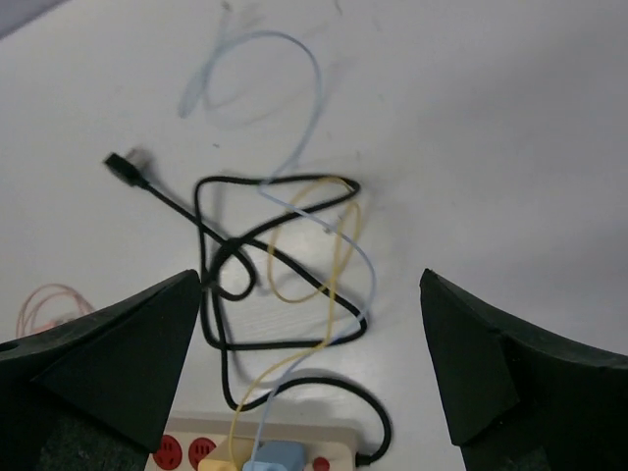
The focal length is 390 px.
For this photo, is the spot at pixel (158,242) or the strip @ (339,437) closer to the camera?
The strip @ (339,437).
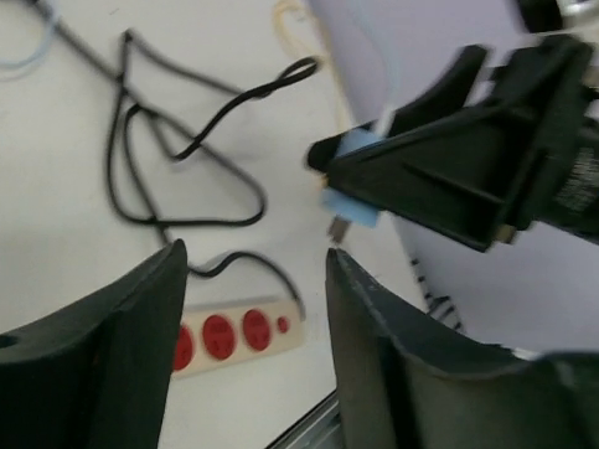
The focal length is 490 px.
For this photo, is the spot at pixel (47,42) or the cube @ (355,207) closer to the camera?
The cube @ (355,207).
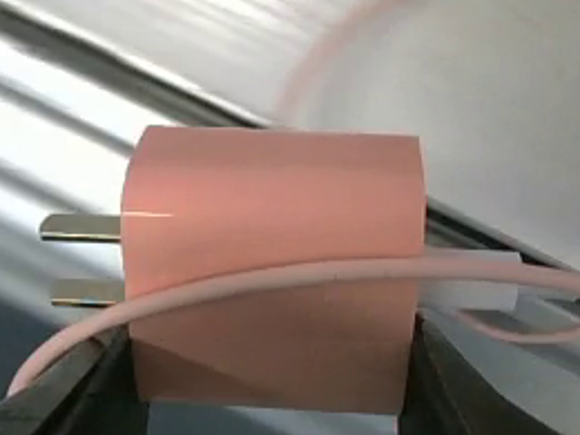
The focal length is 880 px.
For this photo, is the pink plug @ (275,257) or the spot at pixel (451,97) closer to the camera?
The pink plug @ (275,257).
